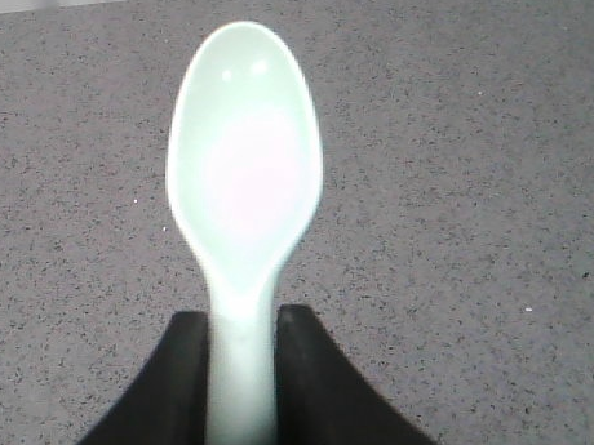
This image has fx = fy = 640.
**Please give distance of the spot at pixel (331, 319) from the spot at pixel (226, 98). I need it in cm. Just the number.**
33.4

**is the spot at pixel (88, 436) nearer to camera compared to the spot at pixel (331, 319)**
yes

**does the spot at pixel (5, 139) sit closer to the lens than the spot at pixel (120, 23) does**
yes

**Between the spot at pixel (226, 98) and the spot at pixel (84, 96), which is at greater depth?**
spot at pixel (84, 96)

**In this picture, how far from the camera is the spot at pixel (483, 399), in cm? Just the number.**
42.8

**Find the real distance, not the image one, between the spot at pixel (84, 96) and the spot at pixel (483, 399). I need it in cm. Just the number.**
41.9

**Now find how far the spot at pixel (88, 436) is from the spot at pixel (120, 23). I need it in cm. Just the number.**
62.9

